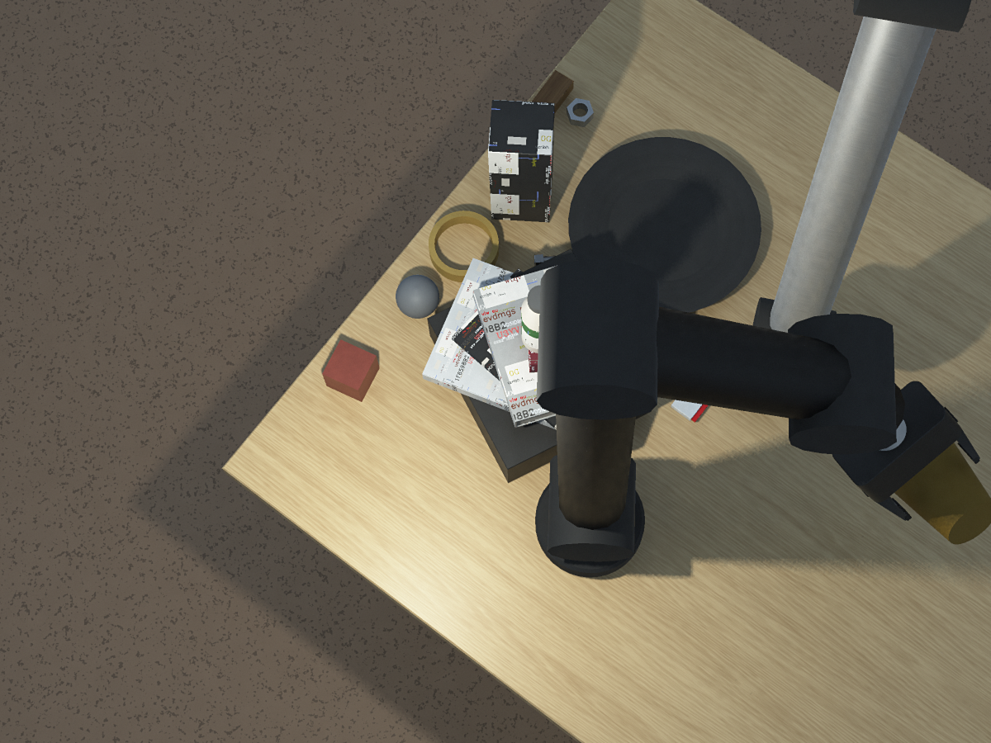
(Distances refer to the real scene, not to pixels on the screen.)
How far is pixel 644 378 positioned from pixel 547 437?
2.249 ft

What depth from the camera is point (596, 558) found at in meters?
2.094

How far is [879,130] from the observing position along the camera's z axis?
5.511 feet

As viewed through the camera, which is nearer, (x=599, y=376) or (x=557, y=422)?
(x=599, y=376)

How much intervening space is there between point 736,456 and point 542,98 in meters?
0.549

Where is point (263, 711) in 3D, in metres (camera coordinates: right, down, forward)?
(-0.388, 0.568, 2.896)

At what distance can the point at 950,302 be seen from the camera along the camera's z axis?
225.3cm

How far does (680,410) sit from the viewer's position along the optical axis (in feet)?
7.229

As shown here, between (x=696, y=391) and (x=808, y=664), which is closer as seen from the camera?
(x=696, y=391)

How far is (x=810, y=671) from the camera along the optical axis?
210.9cm

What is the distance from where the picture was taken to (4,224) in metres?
3.178

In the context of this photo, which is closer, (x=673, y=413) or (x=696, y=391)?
(x=696, y=391)

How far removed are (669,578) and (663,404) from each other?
225 millimetres

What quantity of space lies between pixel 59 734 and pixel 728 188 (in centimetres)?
146.5

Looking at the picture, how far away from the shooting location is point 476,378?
214.0cm

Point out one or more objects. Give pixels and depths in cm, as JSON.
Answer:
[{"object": "ball", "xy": [417, 296], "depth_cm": 221.0}, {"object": "cube", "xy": [351, 371], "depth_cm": 218.5}]

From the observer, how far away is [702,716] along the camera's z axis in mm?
2094

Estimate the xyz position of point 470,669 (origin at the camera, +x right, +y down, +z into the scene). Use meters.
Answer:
(-0.042, 0.500, 2.911)
